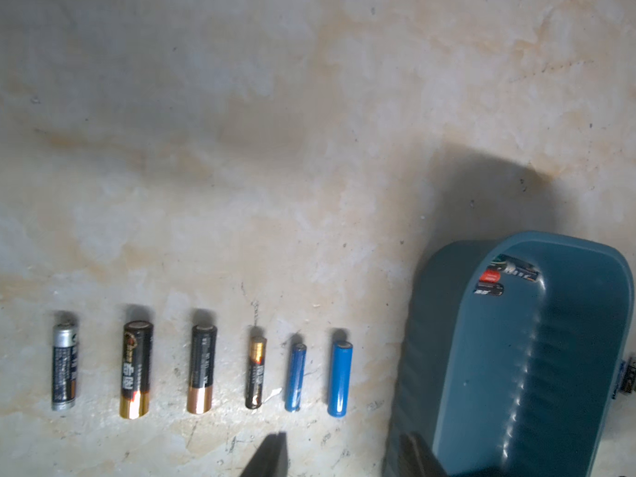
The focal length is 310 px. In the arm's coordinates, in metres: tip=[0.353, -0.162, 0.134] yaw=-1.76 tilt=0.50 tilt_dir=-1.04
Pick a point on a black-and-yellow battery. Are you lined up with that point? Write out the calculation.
Black-and-yellow battery: at (258, 343)
Going straight down, the gripper lands at: (284, 328)
Error right in the picture ≈ -0.017 m
Error up in the picture ≈ -0.005 m
Picture right, in the arm's axes = (cos(yaw), sin(yaw)) = (cos(-1.76), sin(-1.76)) = (-0.188, -0.982)
Picture up, in the arm's axes = (-sin(yaw), cos(yaw)) = (0.982, -0.188)
Move = error right × picture right + error up × picture up = -0.017 × (-0.188, -0.982) + (-0.005) × (0.982, -0.188) = (-0.002, 0.018) m
Target = tip + move = (0.353, -0.162) + (-0.002, 0.018) = (0.351, -0.144) m
Distance to move = √((-0.002)² + 0.018²) = 0.018 m
Lined up (within 0.02 m)? 0.018 < 0.02, so yes
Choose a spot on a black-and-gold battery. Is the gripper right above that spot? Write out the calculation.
Black-and-gold battery: at (139, 330)
Going straight down, the gripper lands at: (284, 328)
Error right in the picture ≈ -0.078 m
Error up in the picture ≈ 0.012 m
Picture right, in the arm's axes = (cos(yaw), sin(yaw)) = (cos(-1.76), sin(-1.76)) = (-0.188, -0.982)
Picture up, in the arm's axes = (-sin(yaw), cos(yaw)) = (0.982, -0.188)
Move = error right × picture right + error up × picture up = -0.078 × (-0.188, -0.982) + 0.012 × (0.982, -0.188) = (0.026, 0.074) m
Target = tip + move = (0.353, -0.162) + (0.026, 0.074) = (0.379, -0.088) m
Distance to move = √(0.026² + 0.074²) = 0.078 m
Lined up (within 0.02 m)? 0.078 ≥ 0.02, so no
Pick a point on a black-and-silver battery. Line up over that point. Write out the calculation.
Black-and-silver battery: at (65, 343)
Going straight down, the gripper lands at: (284, 328)
Error right in the picture ≈ -0.112 m
Error up in the picture ≈ 0.008 m (measured in the arm's xy plane; from this camera angle, the point appears below the landing spot)
Picture right, in the arm's axes = (cos(yaw), sin(yaw)) = (cos(-1.76), sin(-1.76)) = (-0.188, -0.982)
Picture up, in the arm's axes = (-sin(yaw), cos(yaw)) = (0.982, -0.188)
Move = error right × picture right + error up × picture up = -0.112 × (-0.188, -0.982) + 0.008 × (0.982, -0.188) = (0.029, 0.108) m
Target = tip + move = (0.353, -0.162) + (0.029, 0.108) = (0.382, -0.054) m
Distance to move = √(0.029² + 0.108²) = 0.112 m
Lined up before the move (within 0.02 m)? 0.112 ≥ 0.02, so no
